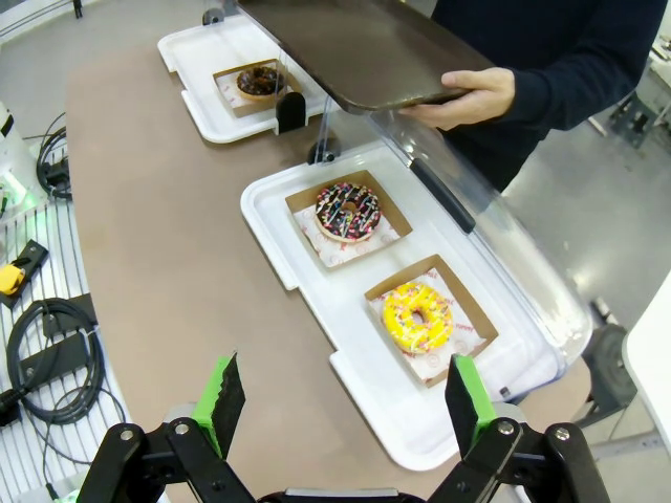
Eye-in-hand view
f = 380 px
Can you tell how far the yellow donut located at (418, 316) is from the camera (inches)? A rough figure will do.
18 inches.
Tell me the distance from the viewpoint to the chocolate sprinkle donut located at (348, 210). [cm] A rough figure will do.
53 centimetres.
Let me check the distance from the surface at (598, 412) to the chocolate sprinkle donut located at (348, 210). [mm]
1233 millimetres.
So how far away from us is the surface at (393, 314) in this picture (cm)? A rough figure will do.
46 centimetres.
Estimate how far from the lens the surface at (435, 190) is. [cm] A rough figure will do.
36 centimetres.
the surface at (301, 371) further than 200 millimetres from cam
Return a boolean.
True
